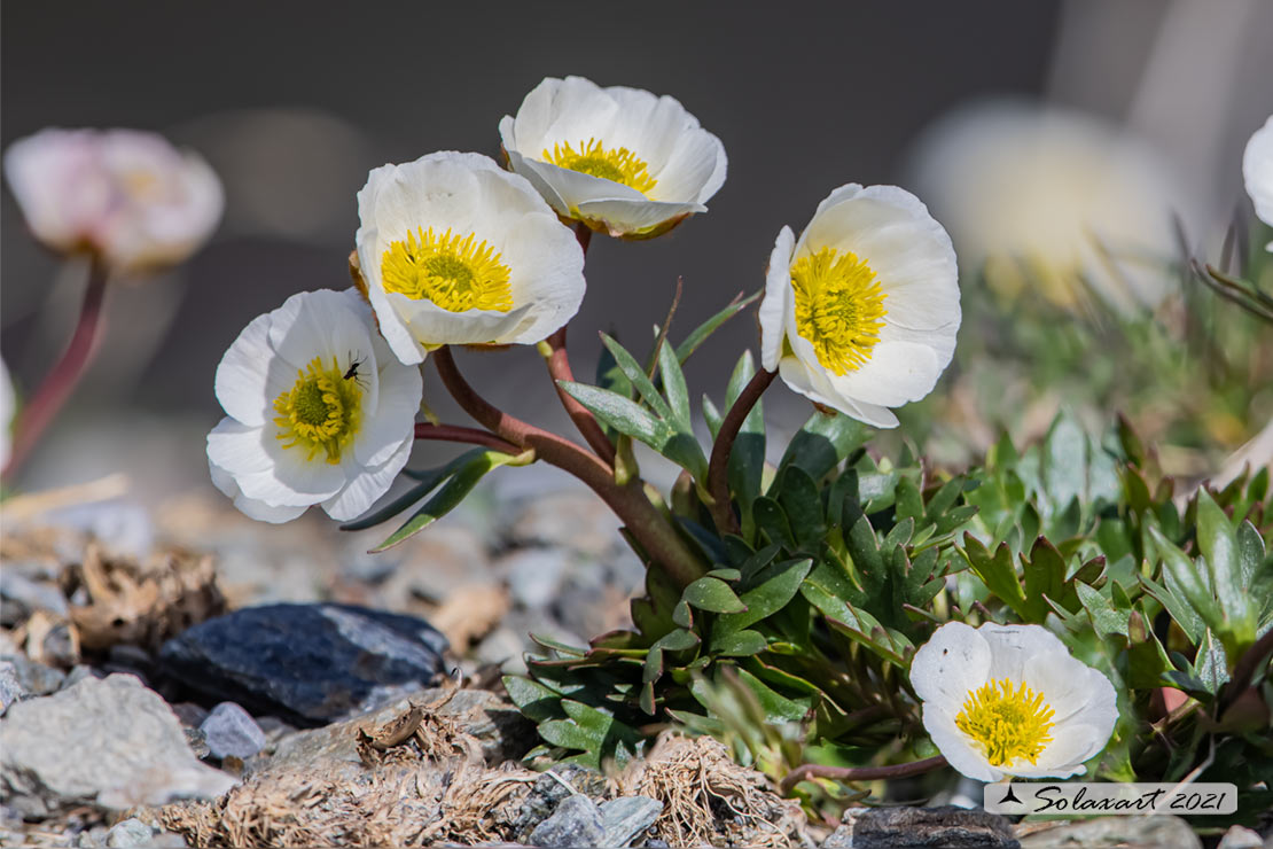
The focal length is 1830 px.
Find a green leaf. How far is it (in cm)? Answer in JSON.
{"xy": [640, 426], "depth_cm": 21.4}
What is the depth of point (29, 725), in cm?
19.3
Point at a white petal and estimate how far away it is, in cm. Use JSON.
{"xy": [775, 300], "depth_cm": 19.0}
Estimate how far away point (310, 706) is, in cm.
24.1
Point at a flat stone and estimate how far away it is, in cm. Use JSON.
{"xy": [307, 660], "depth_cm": 24.6}
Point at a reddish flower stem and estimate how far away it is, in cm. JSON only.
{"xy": [583, 469], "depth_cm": 21.8}
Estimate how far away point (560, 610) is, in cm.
30.6
